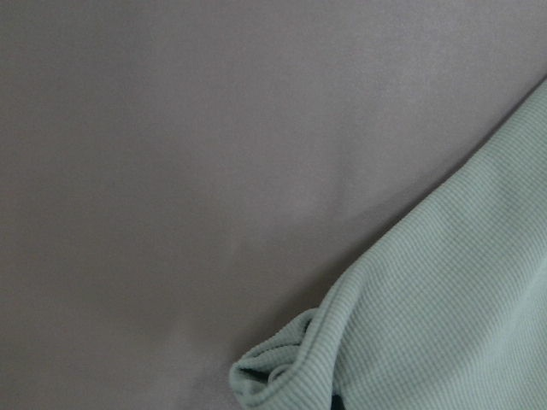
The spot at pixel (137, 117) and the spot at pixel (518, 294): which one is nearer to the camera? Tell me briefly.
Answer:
The spot at pixel (137, 117) is closer to the camera.
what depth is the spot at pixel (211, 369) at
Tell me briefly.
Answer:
Estimated at 0.159m.
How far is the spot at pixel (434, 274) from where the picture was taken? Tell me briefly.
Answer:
It's about 0.172m away.
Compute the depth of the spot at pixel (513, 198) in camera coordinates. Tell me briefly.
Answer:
The camera is 0.179m from the spot at pixel (513, 198).
